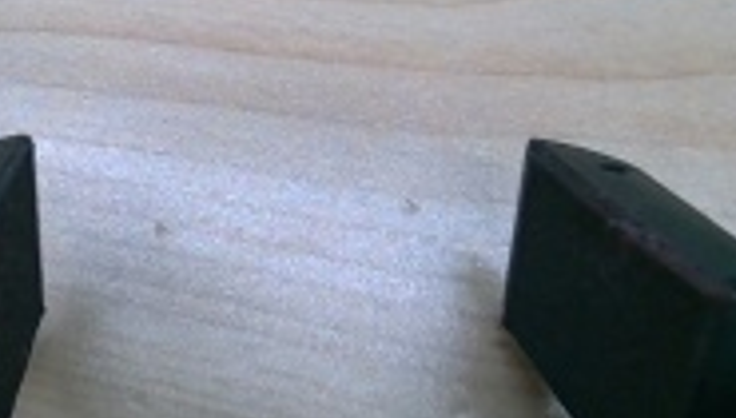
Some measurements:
Input: What depth would a depth sensor at the camera report for the point at (634, 157) in m? Tell me briefly.
Output: Maybe 0.125 metres.
Input: What's the distance from my viewpoint to the point at (5, 129) in m? Tell me briefly.
Output: 0.114 metres.
Input: Give the depth of the point at (718, 161) relative to the camera. Give it in m. Answer in a sentence.
Output: It's roughly 0.126 metres from the lens.
Input: If I'm looking through this camera, how far away is the point at (336, 228) in m? Tell me briefly.
Output: 0.114 metres from the camera.
Input: Distance from the point at (97, 280) to the point at (606, 185) in m? Tell me briefly.
Output: About 0.061 metres.
Input: What depth would a depth sensor at the camera report for the point at (606, 185) in m? Tell me briefly.
Output: Around 0.086 metres.
Input: please estimate depth for the point at (531, 280)
Give it in m. Tell me briefly.
Output: 0.093 metres, roughly.
Input: Please report the distance between the lens and the point at (97, 280). Give it in m. Tell me briefly.
Output: About 0.107 metres from the camera.
